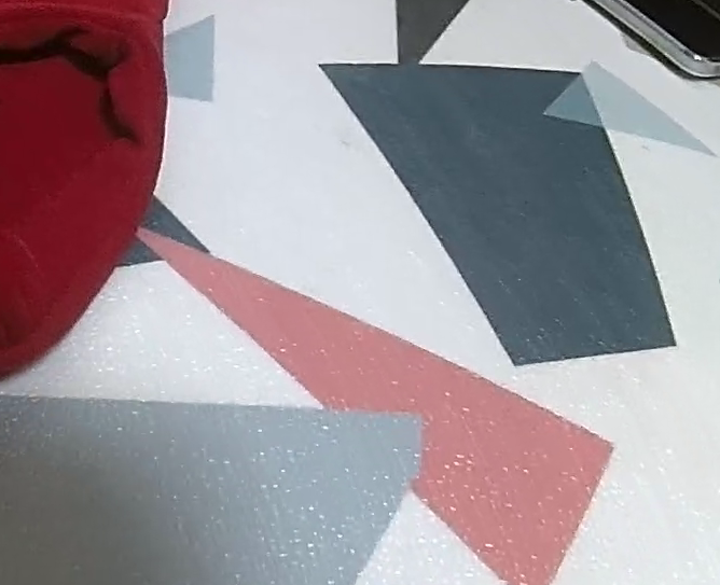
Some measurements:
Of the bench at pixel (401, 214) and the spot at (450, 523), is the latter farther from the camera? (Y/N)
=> N
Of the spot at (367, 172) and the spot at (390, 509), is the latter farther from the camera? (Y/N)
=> N
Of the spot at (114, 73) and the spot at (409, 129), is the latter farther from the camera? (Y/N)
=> Y
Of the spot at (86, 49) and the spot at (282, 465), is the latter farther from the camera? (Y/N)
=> N
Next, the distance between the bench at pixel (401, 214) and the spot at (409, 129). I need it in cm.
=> 4.5
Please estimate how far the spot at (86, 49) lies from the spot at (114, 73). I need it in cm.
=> 1.4
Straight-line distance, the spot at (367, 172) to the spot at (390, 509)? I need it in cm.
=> 11.4
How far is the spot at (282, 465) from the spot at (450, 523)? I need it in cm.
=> 3.9
